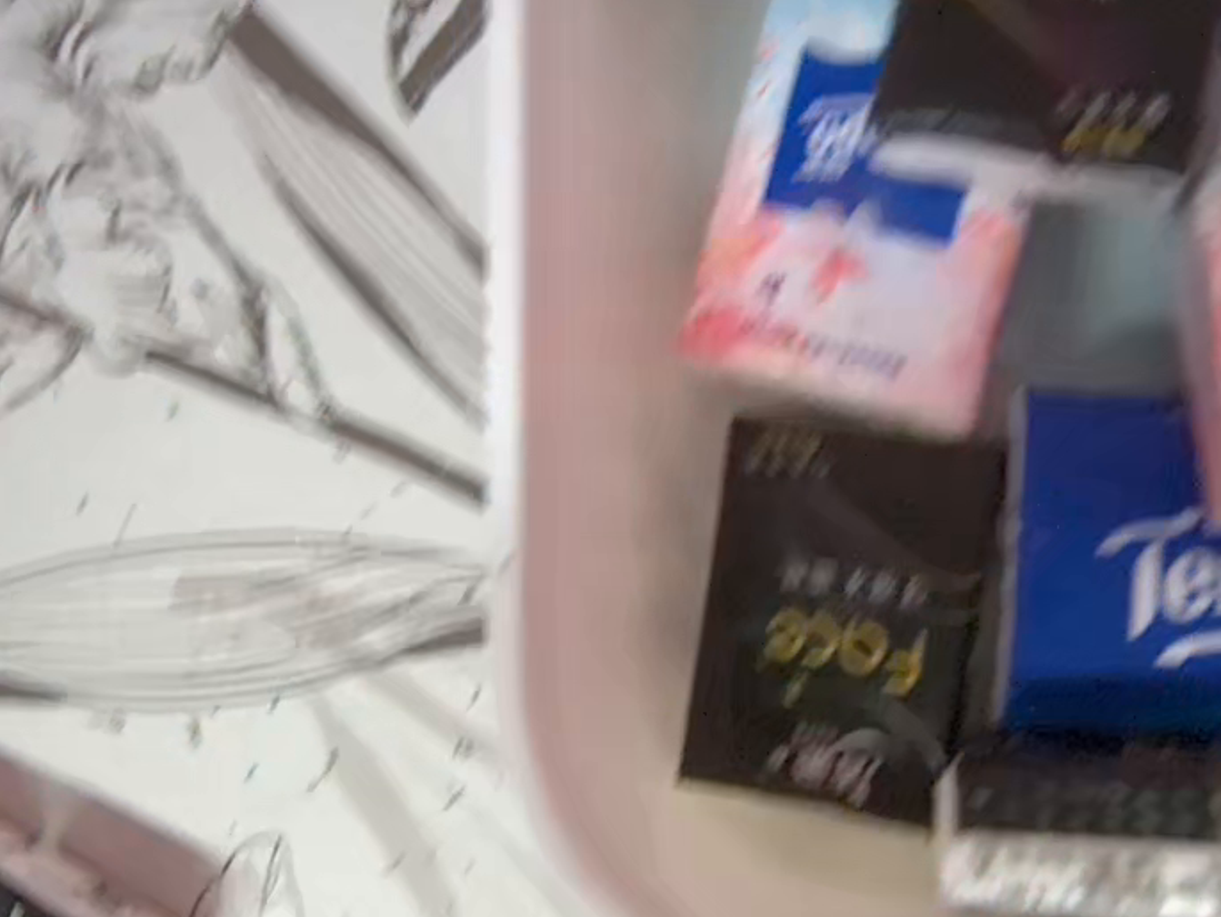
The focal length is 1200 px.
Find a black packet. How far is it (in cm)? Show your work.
Location: (857, 519)
Opposite edges: (708, 597), (975, 637)
Apparent size = sqrt((975 - 708)^2 + (637 - 597)^2) = 270 px
True size: about 4.7 cm
Distance = focal length * true size / apparent size = 1200 * 4.7 / 270 = 20.9 cm
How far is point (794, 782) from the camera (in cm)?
20.9
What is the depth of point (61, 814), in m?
0.278
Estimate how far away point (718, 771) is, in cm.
21.5
